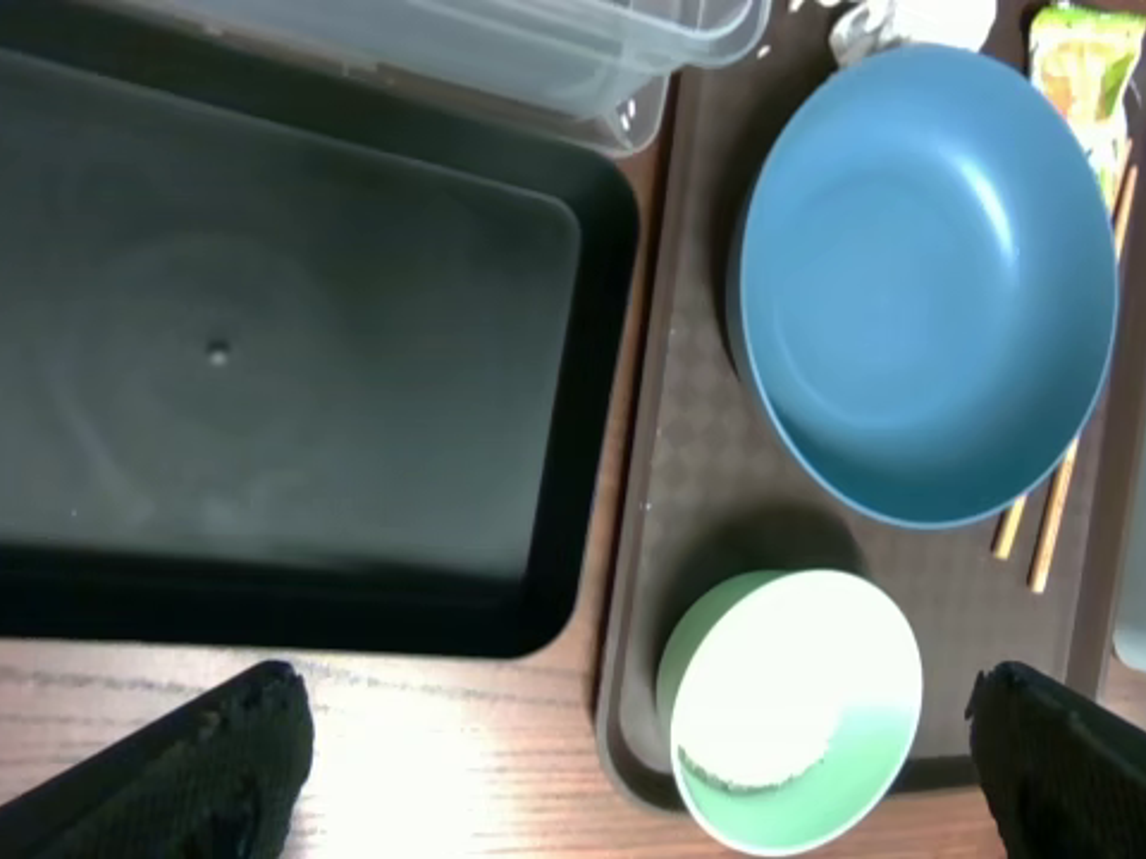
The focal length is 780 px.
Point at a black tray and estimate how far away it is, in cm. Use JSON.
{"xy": [247, 297], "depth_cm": 27.3}
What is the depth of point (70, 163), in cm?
25.2
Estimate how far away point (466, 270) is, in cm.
29.9
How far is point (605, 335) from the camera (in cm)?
30.4
